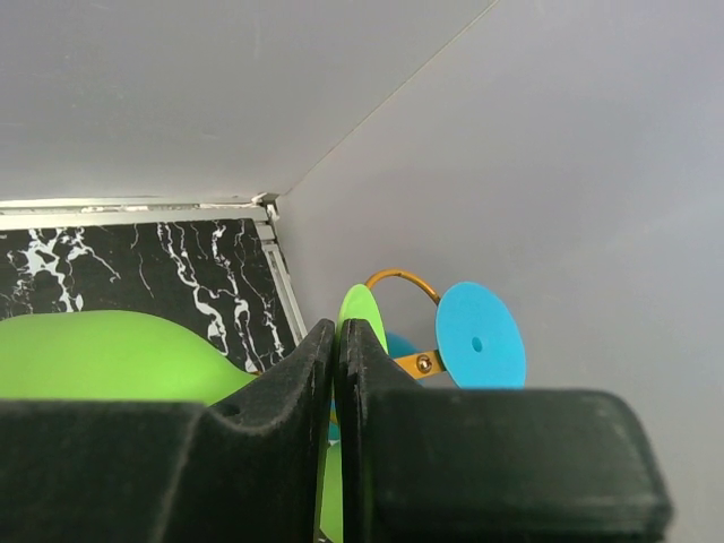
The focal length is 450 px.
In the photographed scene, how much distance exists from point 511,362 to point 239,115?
36.4cm

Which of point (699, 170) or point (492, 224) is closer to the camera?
point (699, 170)

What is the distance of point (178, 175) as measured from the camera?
52.3cm

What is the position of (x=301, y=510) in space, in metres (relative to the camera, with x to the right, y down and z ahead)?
(-0.011, 0.041, 0.078)

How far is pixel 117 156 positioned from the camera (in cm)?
44.5

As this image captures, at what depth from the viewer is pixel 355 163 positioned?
1.828ft

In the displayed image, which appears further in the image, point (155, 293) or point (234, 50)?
point (155, 293)

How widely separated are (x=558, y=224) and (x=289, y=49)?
282 mm

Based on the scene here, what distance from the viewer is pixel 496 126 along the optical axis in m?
0.41

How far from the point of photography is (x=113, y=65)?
1.120 feet

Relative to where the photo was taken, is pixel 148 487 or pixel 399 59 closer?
pixel 148 487

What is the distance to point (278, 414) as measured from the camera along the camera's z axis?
0.221 feet

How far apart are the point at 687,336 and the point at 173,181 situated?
0.53 m

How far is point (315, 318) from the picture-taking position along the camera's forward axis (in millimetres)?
630

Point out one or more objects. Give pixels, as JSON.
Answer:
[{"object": "green wine glass", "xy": [113, 356]}]

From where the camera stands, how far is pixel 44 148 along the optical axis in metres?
0.39

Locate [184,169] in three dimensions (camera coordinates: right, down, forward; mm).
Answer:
(-207, -124, 516)

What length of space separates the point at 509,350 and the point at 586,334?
133 mm
